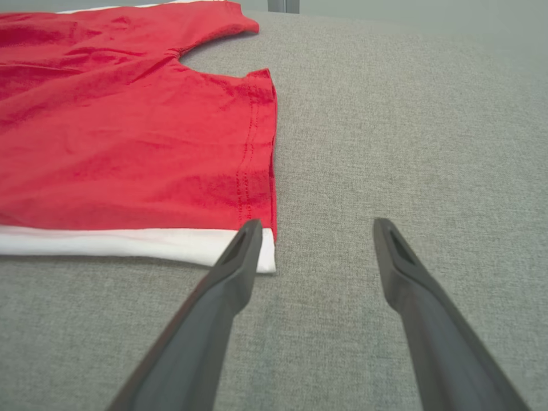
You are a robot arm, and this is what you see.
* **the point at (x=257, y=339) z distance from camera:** 5.1 in.
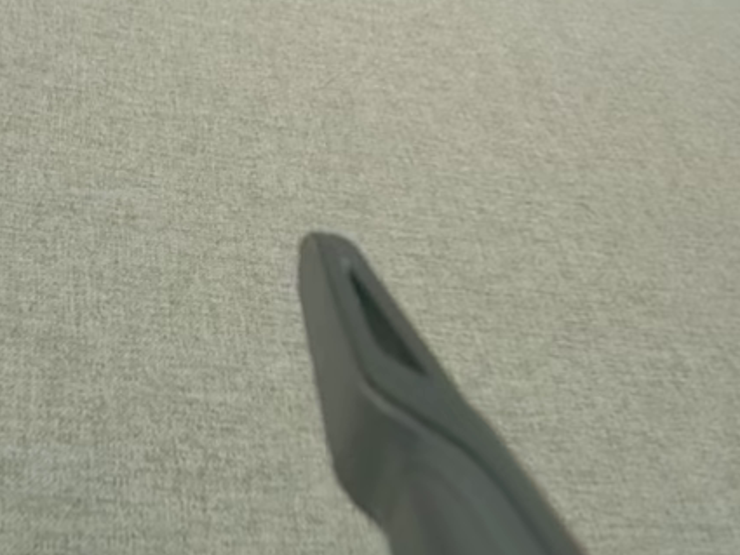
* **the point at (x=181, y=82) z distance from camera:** 9.4 in.
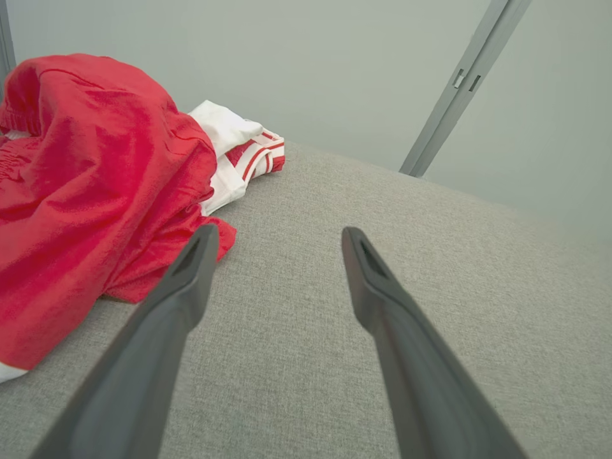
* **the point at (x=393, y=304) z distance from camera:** 3.2 in.
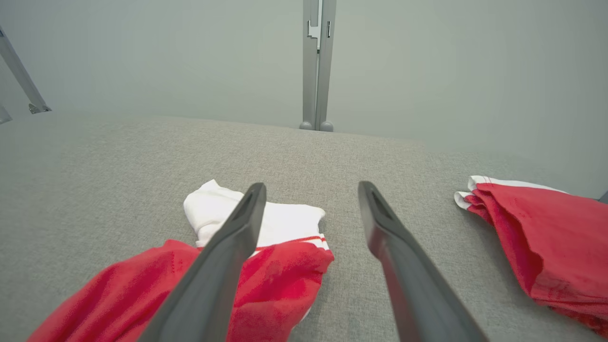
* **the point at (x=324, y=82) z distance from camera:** 23.5 in.
